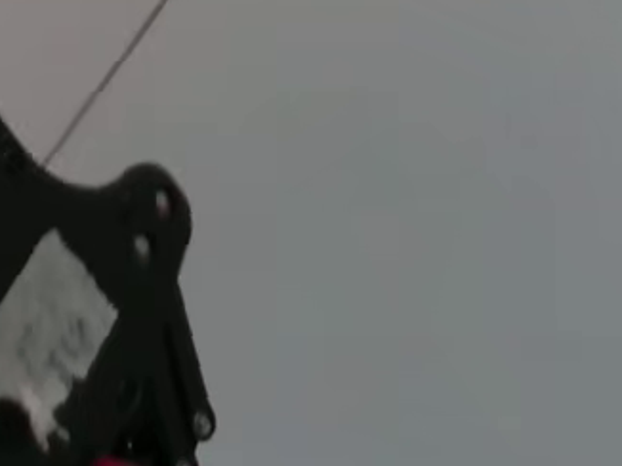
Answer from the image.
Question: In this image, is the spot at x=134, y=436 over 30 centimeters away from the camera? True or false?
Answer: false

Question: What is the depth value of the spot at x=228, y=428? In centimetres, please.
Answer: 44.3 centimeters

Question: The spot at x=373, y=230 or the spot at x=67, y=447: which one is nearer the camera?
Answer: the spot at x=67, y=447

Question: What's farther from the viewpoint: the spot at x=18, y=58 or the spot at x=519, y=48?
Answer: the spot at x=18, y=58

